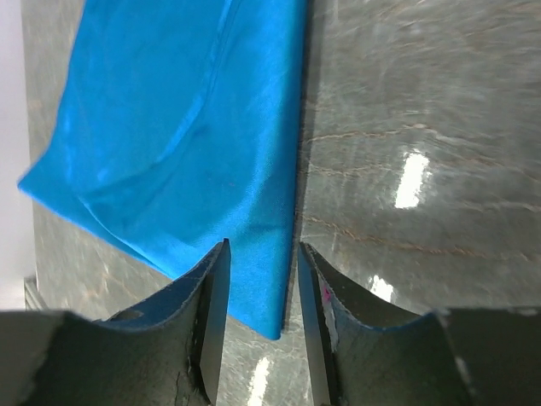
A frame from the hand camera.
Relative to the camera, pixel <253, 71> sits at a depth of 17.0 centimetres.
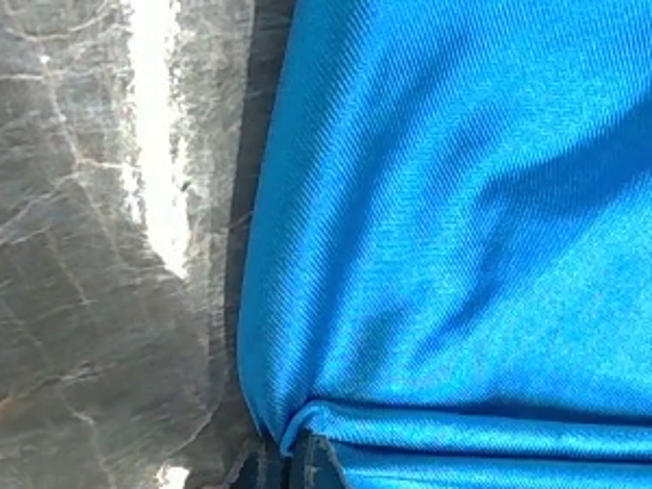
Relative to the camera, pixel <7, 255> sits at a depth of 11.4 centimetres.
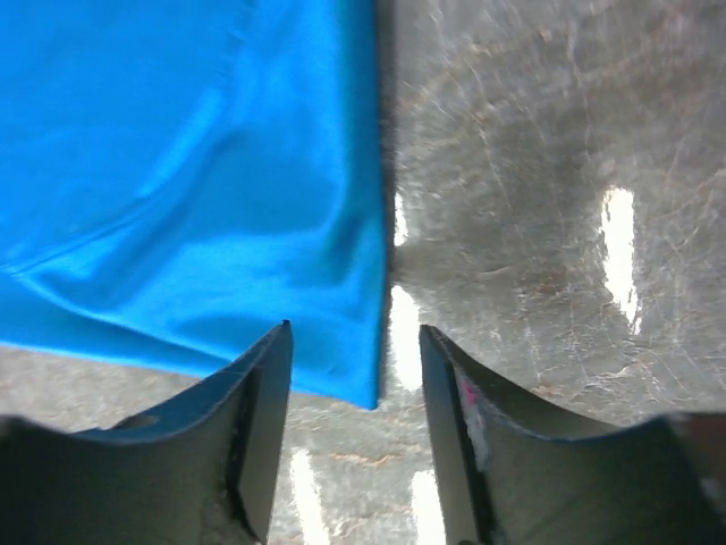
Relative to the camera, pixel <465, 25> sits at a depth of 14.7 centimetres.
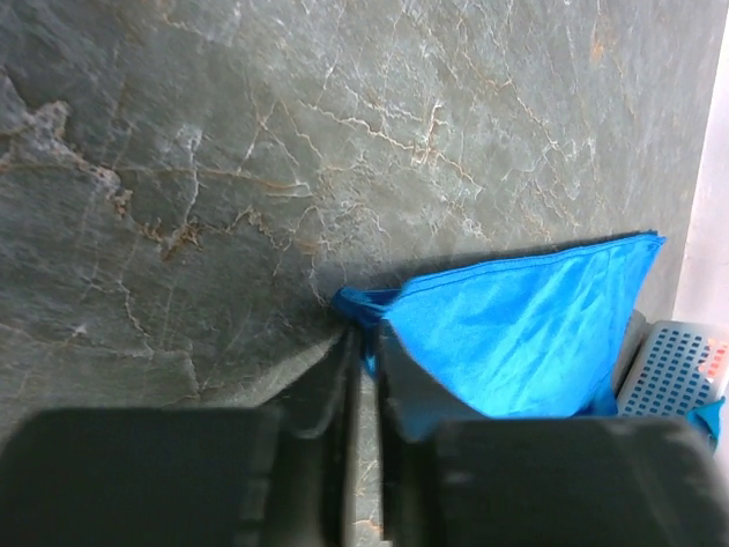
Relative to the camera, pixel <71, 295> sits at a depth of 9.1 centimetres.
